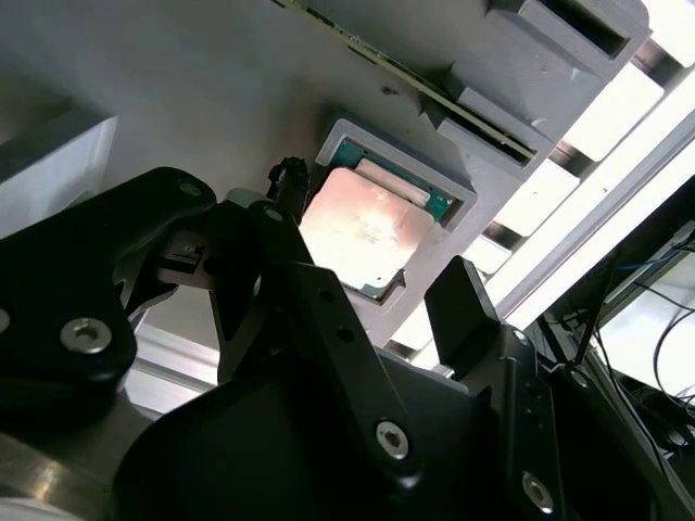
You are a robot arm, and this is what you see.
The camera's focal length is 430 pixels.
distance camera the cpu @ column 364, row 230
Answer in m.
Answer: 0.158 metres.
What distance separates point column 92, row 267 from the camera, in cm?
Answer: 7.5 centimetres.
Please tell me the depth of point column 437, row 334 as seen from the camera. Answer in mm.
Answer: 140 millimetres.
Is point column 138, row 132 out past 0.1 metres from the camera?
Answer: Yes.
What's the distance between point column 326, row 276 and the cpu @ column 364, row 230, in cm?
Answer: 6.4 centimetres.
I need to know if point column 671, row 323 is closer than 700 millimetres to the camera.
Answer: No.
